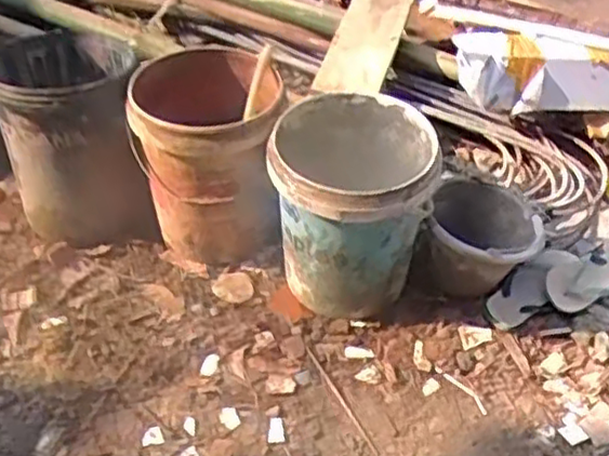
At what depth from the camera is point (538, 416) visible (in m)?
1.355

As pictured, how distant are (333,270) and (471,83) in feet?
2.376

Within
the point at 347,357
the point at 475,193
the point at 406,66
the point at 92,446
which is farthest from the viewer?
the point at 406,66

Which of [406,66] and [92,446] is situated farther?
[406,66]

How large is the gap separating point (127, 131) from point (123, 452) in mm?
609

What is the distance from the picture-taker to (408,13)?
212.6 cm

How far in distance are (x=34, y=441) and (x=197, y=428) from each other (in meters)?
0.276

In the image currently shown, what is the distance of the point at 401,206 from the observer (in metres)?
1.304

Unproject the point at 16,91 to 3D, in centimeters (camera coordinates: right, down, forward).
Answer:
(-52.3, -24.9, 137.8)

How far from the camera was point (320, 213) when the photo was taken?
127.1 cm

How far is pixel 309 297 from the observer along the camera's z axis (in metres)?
1.486

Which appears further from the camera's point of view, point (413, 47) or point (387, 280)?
point (413, 47)

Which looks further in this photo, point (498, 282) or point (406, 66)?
point (406, 66)

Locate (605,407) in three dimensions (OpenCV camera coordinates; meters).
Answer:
(0.557, 0.333, 1.363)

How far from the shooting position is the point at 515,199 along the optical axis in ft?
5.385

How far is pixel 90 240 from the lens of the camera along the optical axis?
1.644 meters

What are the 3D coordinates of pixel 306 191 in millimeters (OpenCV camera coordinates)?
(4, -62, 1282)

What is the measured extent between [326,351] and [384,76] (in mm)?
915

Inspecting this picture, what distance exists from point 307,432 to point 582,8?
56.84 inches

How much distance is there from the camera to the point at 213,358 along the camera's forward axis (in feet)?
4.610

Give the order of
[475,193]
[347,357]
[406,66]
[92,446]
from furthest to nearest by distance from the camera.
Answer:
[406,66] > [475,193] > [347,357] > [92,446]

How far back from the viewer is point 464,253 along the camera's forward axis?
1.412 meters

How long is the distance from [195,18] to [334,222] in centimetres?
123.7
